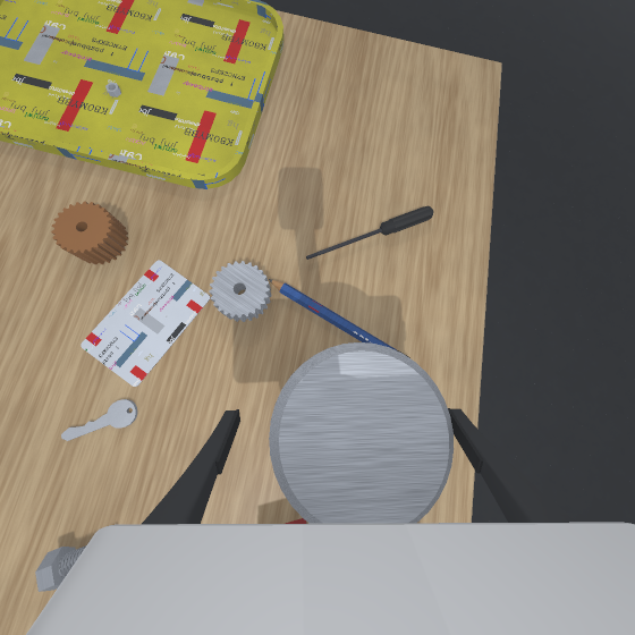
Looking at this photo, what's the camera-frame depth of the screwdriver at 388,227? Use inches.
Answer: Approx. 9.4 in.
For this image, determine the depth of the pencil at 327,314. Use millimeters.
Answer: Approx. 222 mm.
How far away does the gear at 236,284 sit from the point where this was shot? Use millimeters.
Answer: Approx. 214 mm.
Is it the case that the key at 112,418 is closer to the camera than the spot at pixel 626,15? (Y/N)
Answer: Y.
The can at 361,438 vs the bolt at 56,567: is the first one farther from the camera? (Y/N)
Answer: N.
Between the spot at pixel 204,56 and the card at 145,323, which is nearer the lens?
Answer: The card at 145,323.
